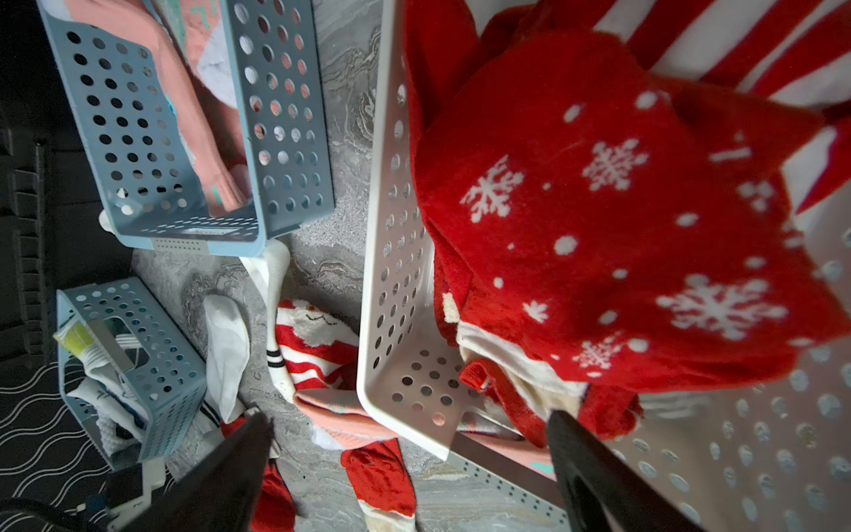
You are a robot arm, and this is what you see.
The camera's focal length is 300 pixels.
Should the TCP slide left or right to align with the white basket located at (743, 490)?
right
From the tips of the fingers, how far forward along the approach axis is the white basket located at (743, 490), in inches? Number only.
0.9
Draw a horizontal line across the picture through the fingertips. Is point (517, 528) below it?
Yes
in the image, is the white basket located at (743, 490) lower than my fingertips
Yes
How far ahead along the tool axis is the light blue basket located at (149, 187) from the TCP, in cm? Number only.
23.2
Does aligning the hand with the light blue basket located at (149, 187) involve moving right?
No
